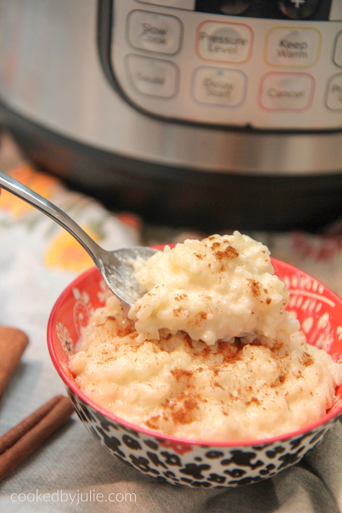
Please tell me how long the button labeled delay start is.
2.2 cm
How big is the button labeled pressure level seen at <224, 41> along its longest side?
2.2 cm
